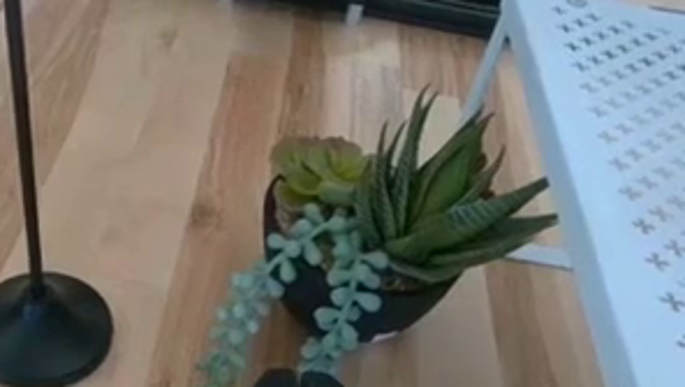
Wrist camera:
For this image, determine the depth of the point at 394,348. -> I'd estimate 387 mm.
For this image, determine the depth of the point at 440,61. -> I'd estimate 625 mm.
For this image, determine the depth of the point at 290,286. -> I'd estimate 340 mm.
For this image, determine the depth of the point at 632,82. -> I'd estimate 323 mm.
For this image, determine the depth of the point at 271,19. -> I'd estimate 617 mm.
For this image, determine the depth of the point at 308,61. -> I'd estimate 583 mm.
